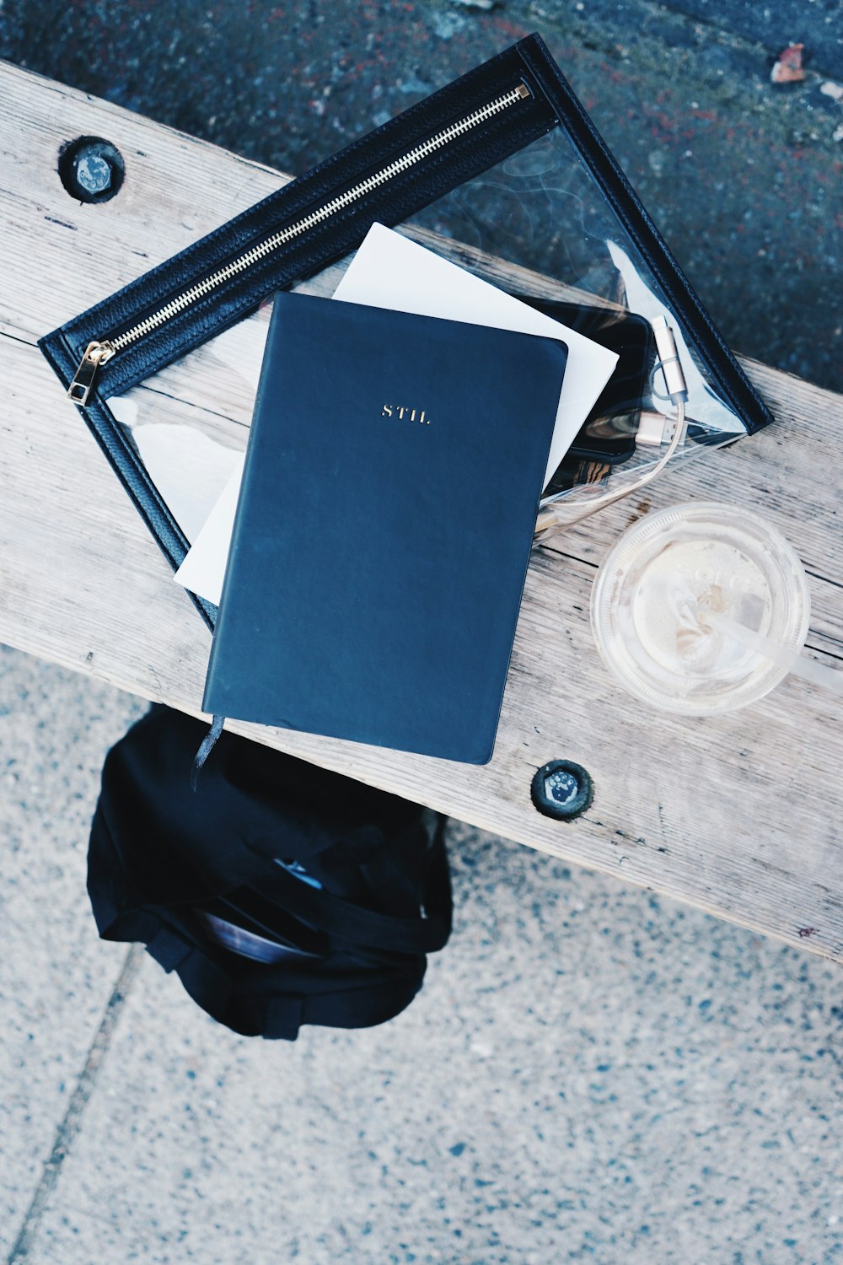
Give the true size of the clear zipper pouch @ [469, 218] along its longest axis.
The length of the clear zipper pouch @ [469, 218] is about 12.6 inches.
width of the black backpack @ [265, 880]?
The real-world width of the black backpack @ [265, 880] is close to 9.4 inches.
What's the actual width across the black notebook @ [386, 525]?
The width of the black notebook @ [386, 525] is 5.5 inches.
